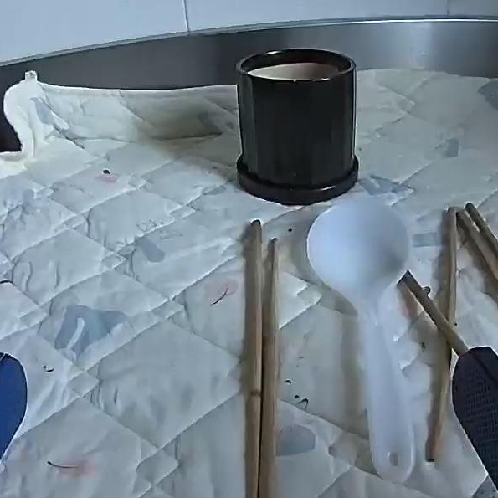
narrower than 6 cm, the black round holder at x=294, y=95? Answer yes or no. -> No
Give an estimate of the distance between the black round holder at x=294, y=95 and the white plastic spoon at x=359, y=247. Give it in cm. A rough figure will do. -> 13 cm
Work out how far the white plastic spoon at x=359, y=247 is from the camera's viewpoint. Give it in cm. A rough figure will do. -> 37 cm
